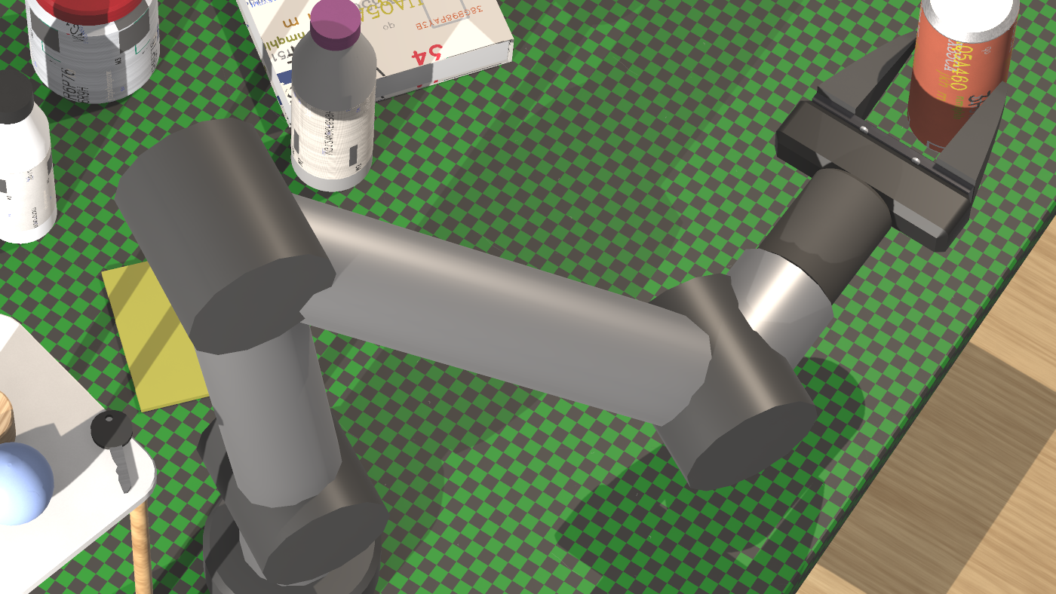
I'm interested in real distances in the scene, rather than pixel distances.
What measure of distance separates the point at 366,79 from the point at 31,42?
233 mm

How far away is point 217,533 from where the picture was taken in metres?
2.197

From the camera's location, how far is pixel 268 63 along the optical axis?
7.836 feet

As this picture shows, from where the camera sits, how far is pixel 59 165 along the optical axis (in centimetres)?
235.3

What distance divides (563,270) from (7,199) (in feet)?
1.128

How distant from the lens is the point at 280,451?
201.9cm

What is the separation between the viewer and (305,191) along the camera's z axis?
2.354 m

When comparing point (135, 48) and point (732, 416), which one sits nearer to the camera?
point (732, 416)

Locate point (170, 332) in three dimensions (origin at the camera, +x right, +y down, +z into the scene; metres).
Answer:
(-0.218, 0.022, 2.296)

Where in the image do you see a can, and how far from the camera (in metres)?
[957,63], 2.058 metres

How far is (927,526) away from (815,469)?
745 millimetres

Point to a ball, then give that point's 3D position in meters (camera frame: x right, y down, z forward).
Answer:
[23,483], at (-0.255, 0.095, 1.913)

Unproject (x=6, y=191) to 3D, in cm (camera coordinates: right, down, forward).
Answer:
(-31.3, -6.3, 227.0)

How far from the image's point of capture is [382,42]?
238.0 centimetres

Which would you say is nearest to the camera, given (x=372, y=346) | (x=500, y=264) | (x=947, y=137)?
(x=500, y=264)

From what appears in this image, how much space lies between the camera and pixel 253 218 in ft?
5.963

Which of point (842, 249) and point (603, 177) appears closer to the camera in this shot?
point (842, 249)

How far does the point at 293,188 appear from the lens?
2.355m

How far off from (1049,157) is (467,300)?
0.625 meters
